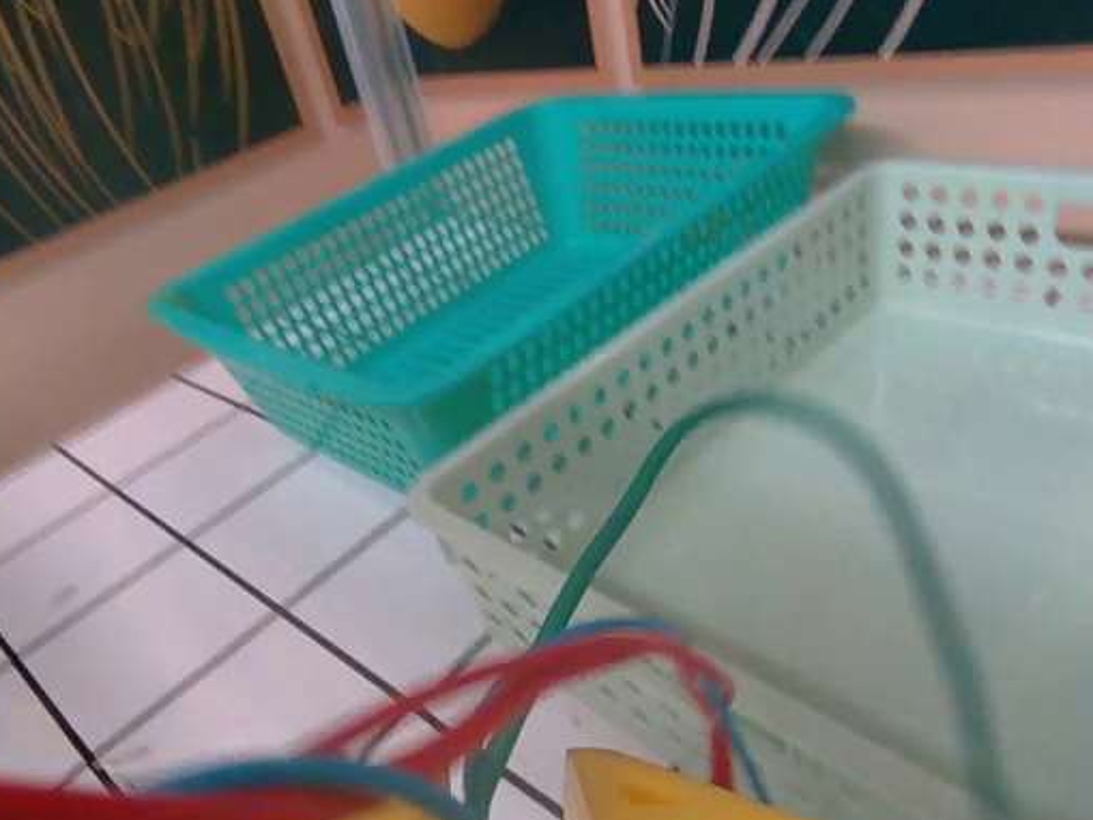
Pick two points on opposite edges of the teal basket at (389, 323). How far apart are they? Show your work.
Real span ~ 37.1 cm
Opposite edges: (255, 402), (847, 97)
Apparent span = sqrt((847 - 255)**2 + (402 - 97)**2) = 666 px
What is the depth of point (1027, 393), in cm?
39.0
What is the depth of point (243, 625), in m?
0.397
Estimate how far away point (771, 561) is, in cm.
34.7
